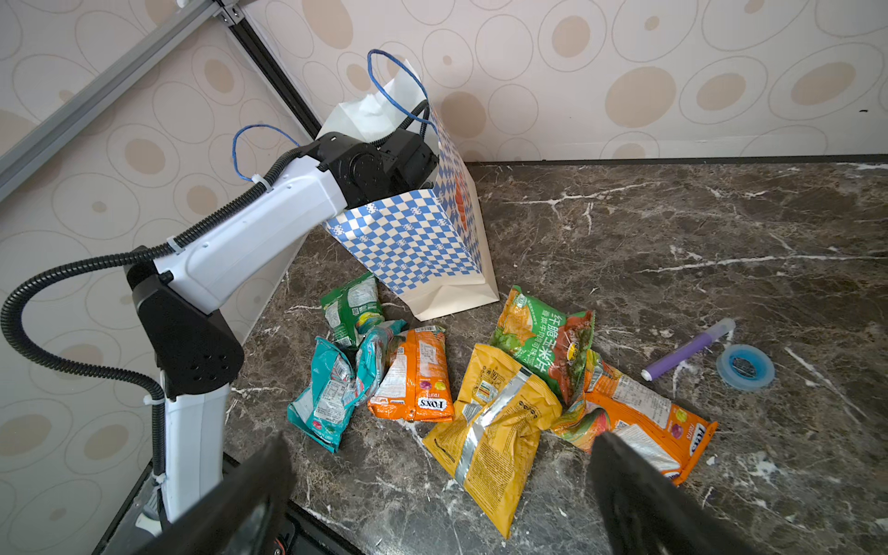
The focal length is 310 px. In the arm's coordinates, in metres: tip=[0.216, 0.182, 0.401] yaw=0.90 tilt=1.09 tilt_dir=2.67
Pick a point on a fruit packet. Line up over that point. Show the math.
Fruit packet: pixel (547, 338)
Where the gripper would land: (548, 490)
Offset right in the picture ≈ 0.031 m
Offset up in the picture ≈ 0.173 m
Picture right, in the arm's axes = (cos(yaw), sin(yaw)) = (cos(0.90), sin(0.90)) = (0.622, 0.783)
Picture up, in the arm's axes = (-sin(yaw), cos(yaw)) = (-0.783, 0.622)
Move = offset right × picture right + offset up × picture up = 0.031 × (0.622, 0.783) + 0.173 × (-0.783, 0.622) = (-0.116, 0.132) m
Goal = tip + move = (0.216, 0.182) + (-0.116, 0.132) = (0.100, 0.314) m
Distance to move = √((-0.116)² + 0.132²) = 0.176 m
Already lined up (within 0.02 m)? 0.176 ≥ 0.02, so no
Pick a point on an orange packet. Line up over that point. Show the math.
Orange packet: pixel (411, 396)
Where the gripper would land: (548, 490)
Offset right in the picture ≈ -0.174 m
Offset up in the picture ≈ 0.110 m
Picture right, in the arm's axes = (cos(yaw), sin(yaw)) = (cos(0.90), sin(0.90)) = (0.622, 0.783)
Picture up, in the arm's axes = (-sin(yaw), cos(yaw)) = (-0.783, 0.622)
Move = offset right × picture right + offset up × picture up = -0.174 × (0.622, 0.783) + 0.110 × (-0.783, 0.622) = (-0.194, -0.068) m
Goal = tip + move = (0.216, 0.182) + (-0.194, -0.068) = (0.022, 0.114) m
Distance to move = √((-0.194)² + (-0.068)²) = 0.206 m
Already lined up (within 0.02 m)? 0.206 ≥ 0.02, so no
